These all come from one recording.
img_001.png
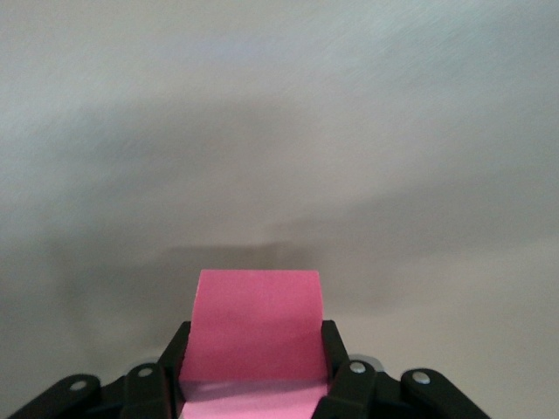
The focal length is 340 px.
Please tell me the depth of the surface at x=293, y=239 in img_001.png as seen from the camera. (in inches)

8.9

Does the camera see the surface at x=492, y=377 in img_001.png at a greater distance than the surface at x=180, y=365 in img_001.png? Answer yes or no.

Yes

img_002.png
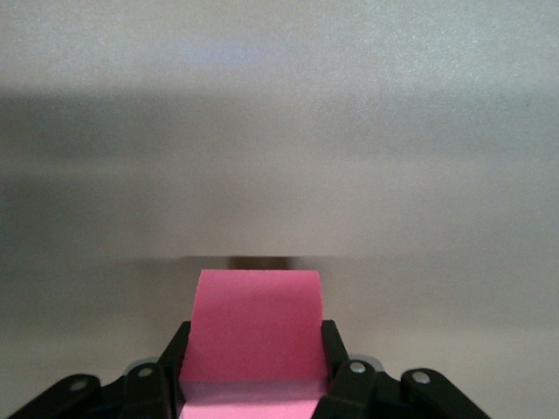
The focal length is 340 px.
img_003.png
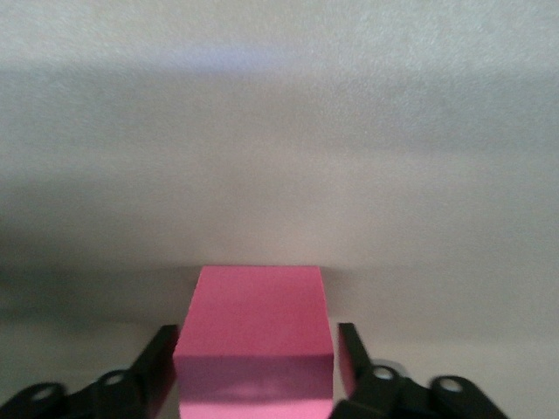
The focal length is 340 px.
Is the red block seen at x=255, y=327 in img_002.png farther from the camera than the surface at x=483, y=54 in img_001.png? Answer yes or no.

No

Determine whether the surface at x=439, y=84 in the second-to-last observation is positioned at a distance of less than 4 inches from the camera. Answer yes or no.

No

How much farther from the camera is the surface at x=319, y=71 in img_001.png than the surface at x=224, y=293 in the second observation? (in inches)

1.5

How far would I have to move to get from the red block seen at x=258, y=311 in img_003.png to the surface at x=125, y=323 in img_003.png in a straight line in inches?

3.5

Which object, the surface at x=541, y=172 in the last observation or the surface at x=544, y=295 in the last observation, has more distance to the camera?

surface at x=544, y=295 in the last observation

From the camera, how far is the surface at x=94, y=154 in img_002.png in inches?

6.6

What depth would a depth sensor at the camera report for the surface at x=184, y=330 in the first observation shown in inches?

5.7

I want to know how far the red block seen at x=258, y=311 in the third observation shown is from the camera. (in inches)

5.4

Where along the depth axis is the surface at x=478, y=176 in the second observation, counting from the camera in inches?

7.0

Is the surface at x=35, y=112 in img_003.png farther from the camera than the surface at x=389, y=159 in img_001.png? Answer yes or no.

No

